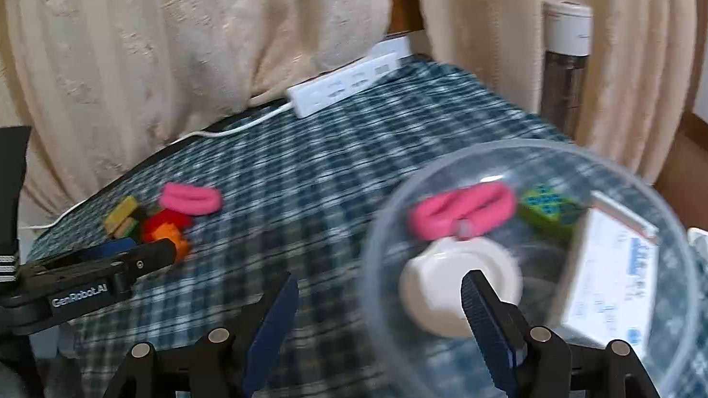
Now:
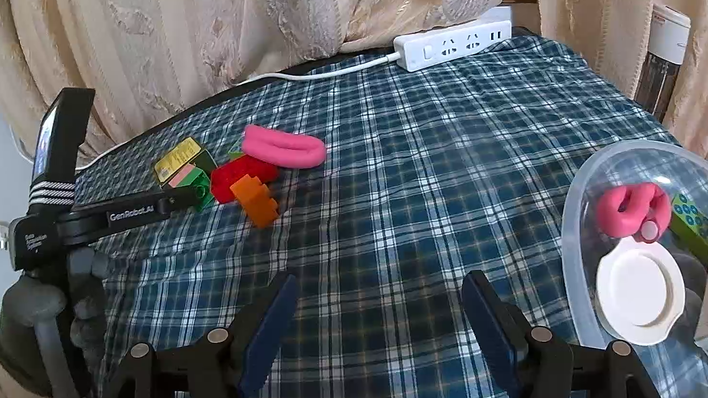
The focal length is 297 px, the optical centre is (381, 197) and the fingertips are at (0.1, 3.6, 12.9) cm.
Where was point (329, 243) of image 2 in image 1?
[219, 270]
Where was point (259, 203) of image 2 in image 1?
[172, 244]
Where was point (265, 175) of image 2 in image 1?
[180, 222]
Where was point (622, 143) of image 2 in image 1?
[463, 151]
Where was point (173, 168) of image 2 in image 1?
[118, 222]
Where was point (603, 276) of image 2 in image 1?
[408, 277]
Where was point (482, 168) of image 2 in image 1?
[336, 196]
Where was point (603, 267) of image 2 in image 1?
[409, 269]
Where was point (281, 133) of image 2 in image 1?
[191, 187]
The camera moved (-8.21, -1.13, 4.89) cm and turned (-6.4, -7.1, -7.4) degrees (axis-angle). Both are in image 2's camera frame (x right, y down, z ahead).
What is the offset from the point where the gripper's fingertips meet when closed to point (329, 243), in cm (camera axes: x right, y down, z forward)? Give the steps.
Match in image 1: (219, 270)
Lens distortion: too large to triangulate
Depth by eye: about 19.6 cm
Right of the camera: about -3.6 cm
Down from the camera: about 3.2 cm
Offset = (right, down, depth) - fingertips = (-3.6, 3.2, 19.6) - (0.1, 3.6, 12.9) = (-3.7, -0.4, 6.7) cm
Between the fingers? no
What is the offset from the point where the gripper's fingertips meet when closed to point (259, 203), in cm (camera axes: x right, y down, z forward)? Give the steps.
Match in image 1: (172, 244)
Lens distortion: too large to triangulate
Depth by eye: about 20.5 cm
Right of the camera: about -9.0 cm
Down from the camera: about 0.5 cm
Offset = (right, down, depth) - fingertips = (-9.0, 0.5, 20.5) - (0.1, 3.6, 12.9) = (-9.1, -3.1, 7.6) cm
Between the fingers? no
